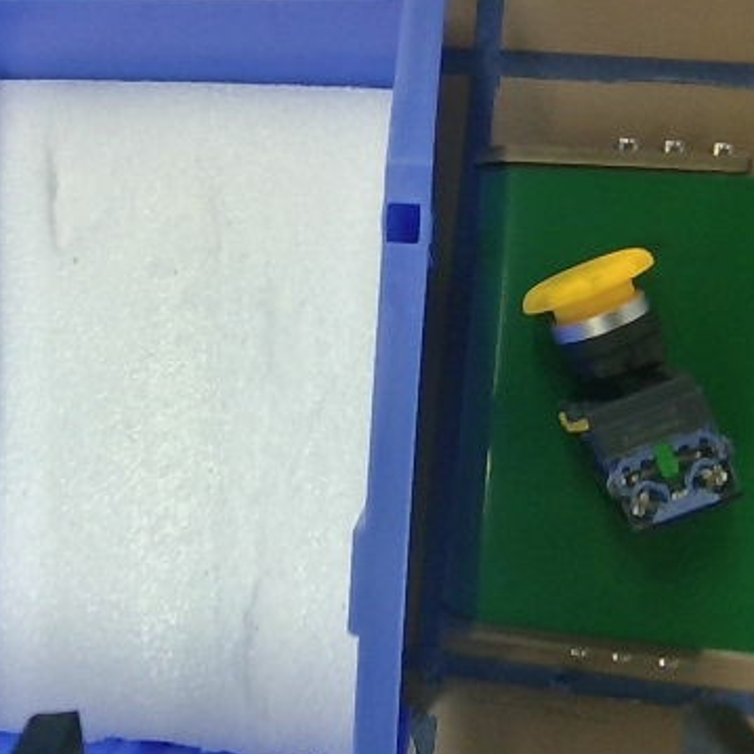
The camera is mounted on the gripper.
tool-frame planar TCP move to the foam liner at pixel (173,240):
0.061 meters to the left, 0.087 meters up
estimated depth of the foam liner at pixel (173,240):
0.365 meters
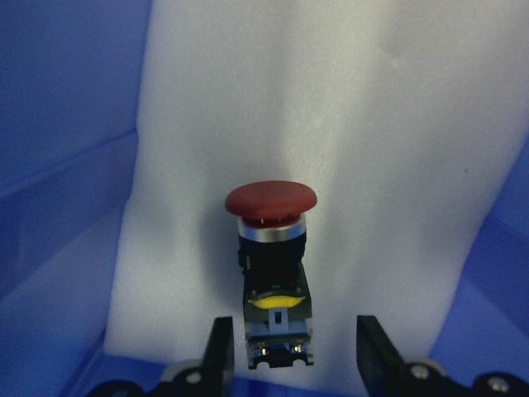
tool-frame planar TCP move to the foam liner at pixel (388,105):
0.043 meters to the right, 0.097 meters up
estimated depth of the foam liner:
0.173 meters
